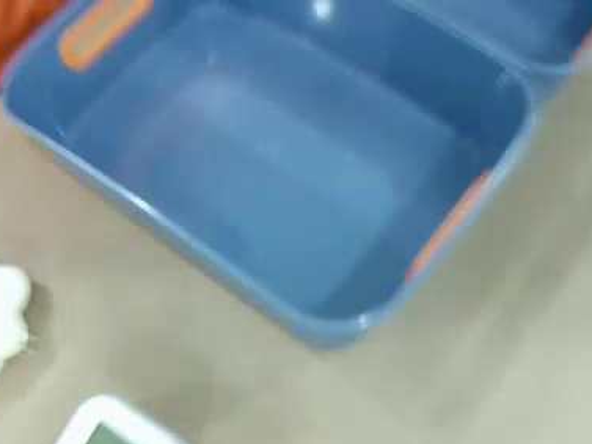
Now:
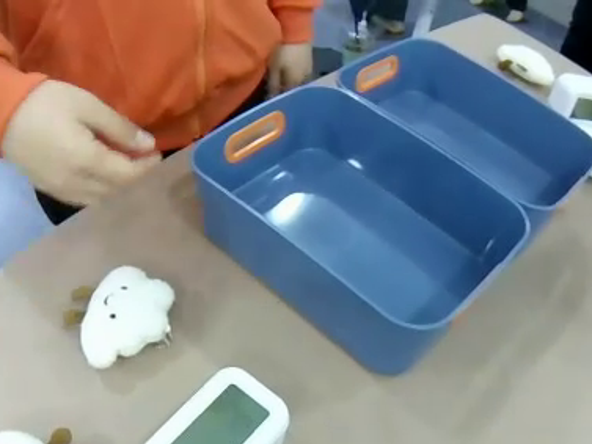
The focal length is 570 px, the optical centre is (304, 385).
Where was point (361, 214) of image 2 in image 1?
[283, 93]
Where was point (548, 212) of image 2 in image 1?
[560, 76]
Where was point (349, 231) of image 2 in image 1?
[265, 124]
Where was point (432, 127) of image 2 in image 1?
out of view
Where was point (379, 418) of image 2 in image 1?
[324, 412]
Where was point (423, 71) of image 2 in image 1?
out of view
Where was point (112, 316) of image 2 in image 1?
out of view
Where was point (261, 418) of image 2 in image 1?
out of view
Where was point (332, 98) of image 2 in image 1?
out of view
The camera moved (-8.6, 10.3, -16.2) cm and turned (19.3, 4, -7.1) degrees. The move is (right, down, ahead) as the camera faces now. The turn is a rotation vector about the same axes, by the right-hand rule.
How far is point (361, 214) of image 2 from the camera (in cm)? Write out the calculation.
Match in image 1: (283, 93)
Lens distortion: too large to triangulate
Depth by eye ≈ 58.0 cm
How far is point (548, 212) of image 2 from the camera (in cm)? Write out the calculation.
Match in image 1: (560, 76)
Lens distortion: too large to triangulate
Depth by eye ≈ 50.5 cm
